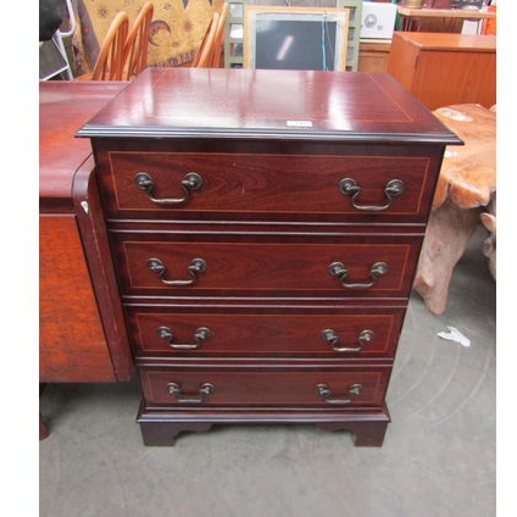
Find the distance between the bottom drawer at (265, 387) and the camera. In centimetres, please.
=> From the lens, the bottom drawer at (265, 387) is about 112.8 centimetres away.
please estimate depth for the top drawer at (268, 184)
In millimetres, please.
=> The top drawer at (268, 184) lies at roughly 884 millimetres from the camera.
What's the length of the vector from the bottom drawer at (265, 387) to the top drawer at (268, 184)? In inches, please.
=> The distance of the bottom drawer at (265, 387) from the top drawer at (268, 184) is about 19.8 inches.
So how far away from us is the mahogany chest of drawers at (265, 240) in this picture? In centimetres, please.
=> Relative to the camera, the mahogany chest of drawers at (265, 240) sits at a depth of 93.9 centimetres.
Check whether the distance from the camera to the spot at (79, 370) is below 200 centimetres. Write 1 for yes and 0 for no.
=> 1
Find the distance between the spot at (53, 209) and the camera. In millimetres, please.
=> From where the picture was taken, the spot at (53, 209) is about 886 millimetres away.
